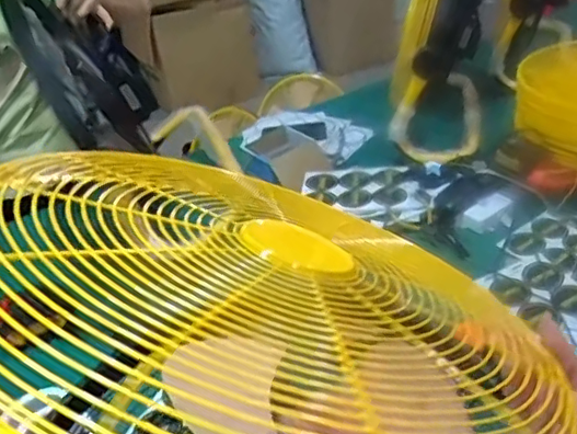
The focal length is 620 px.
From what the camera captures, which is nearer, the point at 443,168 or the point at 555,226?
the point at 555,226

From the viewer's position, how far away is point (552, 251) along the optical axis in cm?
105.3

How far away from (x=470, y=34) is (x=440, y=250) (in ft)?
1.696

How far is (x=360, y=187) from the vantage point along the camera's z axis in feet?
4.104

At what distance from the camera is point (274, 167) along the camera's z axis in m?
1.365

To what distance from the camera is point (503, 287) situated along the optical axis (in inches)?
39.10

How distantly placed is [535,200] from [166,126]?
823 millimetres

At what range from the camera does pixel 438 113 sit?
1497 mm

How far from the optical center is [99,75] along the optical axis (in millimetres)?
1094

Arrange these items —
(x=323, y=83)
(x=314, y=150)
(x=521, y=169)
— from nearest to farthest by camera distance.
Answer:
(x=521, y=169) → (x=314, y=150) → (x=323, y=83)

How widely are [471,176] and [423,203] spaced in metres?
0.112

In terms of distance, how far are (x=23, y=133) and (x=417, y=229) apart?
792 mm

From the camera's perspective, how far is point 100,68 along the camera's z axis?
1086mm

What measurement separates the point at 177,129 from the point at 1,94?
0.357m

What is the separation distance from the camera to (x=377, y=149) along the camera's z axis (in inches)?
58.51

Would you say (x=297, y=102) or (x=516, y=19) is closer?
(x=516, y=19)

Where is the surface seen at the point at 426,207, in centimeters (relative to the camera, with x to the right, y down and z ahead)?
(26.3, -1.8, 115.9)

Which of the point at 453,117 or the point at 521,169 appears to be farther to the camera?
the point at 453,117

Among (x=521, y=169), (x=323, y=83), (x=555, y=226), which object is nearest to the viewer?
(x=555, y=226)

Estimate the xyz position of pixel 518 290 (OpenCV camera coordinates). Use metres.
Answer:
(0.377, 0.121, 0.983)

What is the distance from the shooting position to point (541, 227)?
111.3 cm

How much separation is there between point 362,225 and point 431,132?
3.339ft

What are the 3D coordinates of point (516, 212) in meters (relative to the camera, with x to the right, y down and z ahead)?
(0.427, -0.010, 1.124)
